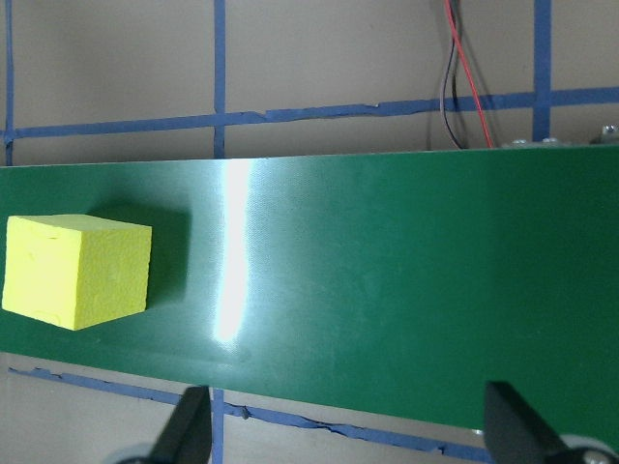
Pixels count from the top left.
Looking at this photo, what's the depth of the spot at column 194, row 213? about 11.7 inches
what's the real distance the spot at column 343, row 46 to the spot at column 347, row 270 about 6.7 inches
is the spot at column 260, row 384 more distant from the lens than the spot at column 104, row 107 no
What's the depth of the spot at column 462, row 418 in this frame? about 9.4 inches
